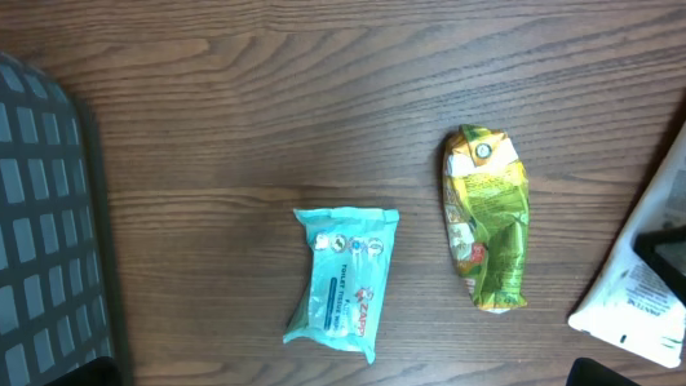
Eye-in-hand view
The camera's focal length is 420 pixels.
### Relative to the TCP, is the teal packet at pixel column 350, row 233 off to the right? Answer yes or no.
Yes.

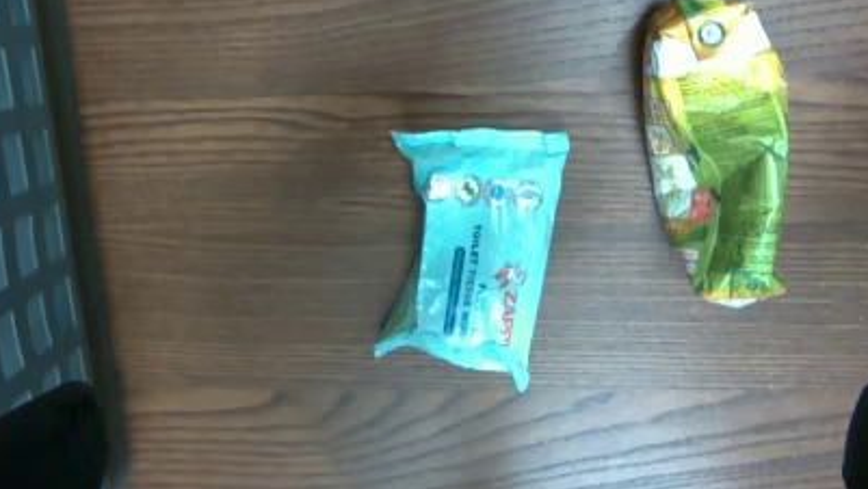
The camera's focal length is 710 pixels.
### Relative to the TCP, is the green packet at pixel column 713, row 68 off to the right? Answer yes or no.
Yes.

